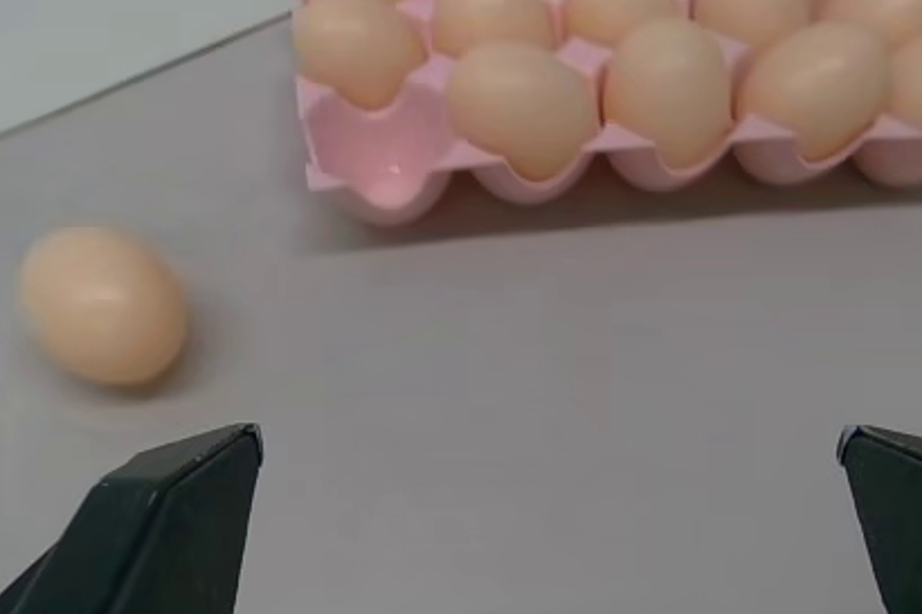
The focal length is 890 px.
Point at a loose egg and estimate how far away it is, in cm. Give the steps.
Pixel: (106, 307)
Edges: (38, 240), (168, 371)
Size in pixels = √((168 − 38)² + (371 − 240)²) = 185 px
True size ≈ 4.5 cm
Distance = focal length × true size / size in pixels = 890 × 4.5 / 185 = 21.6 cm
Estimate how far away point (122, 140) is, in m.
0.302
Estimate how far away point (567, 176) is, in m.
0.263
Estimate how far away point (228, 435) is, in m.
0.091
